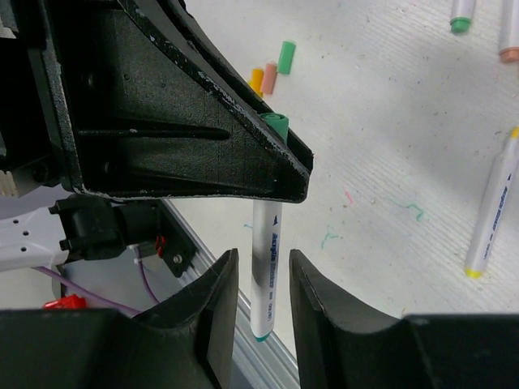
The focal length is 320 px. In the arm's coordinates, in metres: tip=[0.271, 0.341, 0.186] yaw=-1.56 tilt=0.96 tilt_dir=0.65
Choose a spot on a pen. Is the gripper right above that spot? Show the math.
Pen: at (505, 162)
Spot straight below the gripper: (391, 197)
Error right in the image ≈ 0.078 m
Error up in the image ≈ 0.032 m
Image right, in the arm's axes = (cos(yaw), sin(yaw)) = (cos(-1.56), sin(-1.56)) = (0.011, -1.000)
Image up, in the arm's axes = (-sin(yaw), cos(yaw)) = (1.000, 0.011)
Move = error right × image right + error up × image up = 0.078 × (0.011, -1.000) + 0.032 × (1.000, 0.011) = (0.033, -0.078) m
Goal = tip + move = (0.271, 0.341) + (0.033, -0.078) = (0.304, 0.263) m
Distance to move = √(0.033² + (-0.078)²) = 0.085 m
Lined up (within 0.02 m)? 0.085 ≥ 0.02, so no
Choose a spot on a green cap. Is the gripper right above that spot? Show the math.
Green cap: at (460, 24)
Spot straight below the gripper: (391, 197)
Error right in the image ≈ 0.044 m
Error up in the image ≈ 0.129 m
Image right, in the arm's axes = (cos(yaw), sin(yaw)) = (cos(-1.56), sin(-1.56)) = (0.011, -1.000)
Image up, in the arm's axes = (-sin(yaw), cos(yaw)) = (1.000, 0.011)
Move = error right × image right + error up × image up = 0.044 × (0.011, -1.000) + 0.129 × (1.000, 0.011) = (0.129, -0.043) m
Goal = tip + move = (0.271, 0.341) + (0.129, -0.043) = (0.400, 0.298) m
Distance to move = √(0.129² + (-0.043)²) = 0.136 m
Lined up (within 0.02 m)? 0.136 ≥ 0.02, so no
